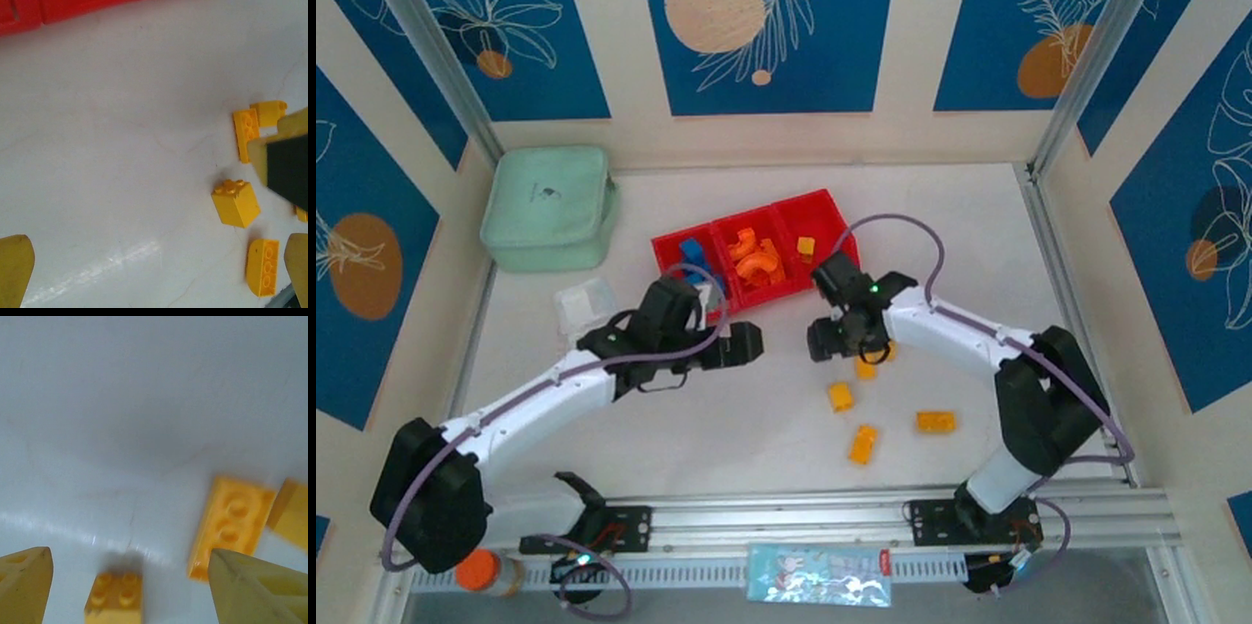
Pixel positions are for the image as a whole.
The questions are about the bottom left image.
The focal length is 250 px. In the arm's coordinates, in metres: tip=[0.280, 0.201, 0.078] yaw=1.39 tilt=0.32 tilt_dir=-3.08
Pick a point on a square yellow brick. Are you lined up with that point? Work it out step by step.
Square yellow brick: at (114, 602)
Going straight down, the gripper lands at: (139, 507)
Offset right in the image ≈ -0.013 m
Offset up in the image ≈ -0.048 m
Image right, in the arm's axes = (cos(yaw), sin(yaw)) = (cos(1.39), sin(1.39)) = (0.180, 0.984)
Image up, in the arm's axes = (-sin(yaw), cos(yaw)) = (-0.984, 0.180)
Move = offset right × image right + offset up × image up = -0.013 × (0.180, 0.984) + (-0.048) × (-0.984, 0.180) = (0.045, -0.021) m
Goal = tip + move = (0.280, 0.201) + (0.045, -0.021) = (0.325, 0.180) m
Distance to move = √(0.045² + (-0.021)²) = 0.050 m
Lined up (within 0.02 m)? 0.050 ≥ 0.02, so no
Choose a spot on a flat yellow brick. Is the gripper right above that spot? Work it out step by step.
Flat yellow brick: at (231, 524)
Going straight down, the gripper lands at: (139, 507)
Offset right in the image ≈ 0.053 m
Offset up in the image ≈ -0.005 m
Image right, in the arm's axes = (cos(yaw), sin(yaw)) = (cos(1.39), sin(1.39)) = (0.180, 0.984)
Image up, in the arm's axes = (-sin(yaw), cos(yaw)) = (-0.984, 0.180)
Move = offset right × image right + offset up × image up = 0.053 × (0.180, 0.984) + (-0.005) × (-0.984, 0.180) = (0.014, 0.051) m
Goal = tip + move = (0.280, 0.201) + (0.014, 0.051) = (0.294, 0.252) m
Distance to move = √(0.014² + 0.051²) = 0.053 m
Lined up (within 0.02 m)? 0.053 ≥ 0.02, so no
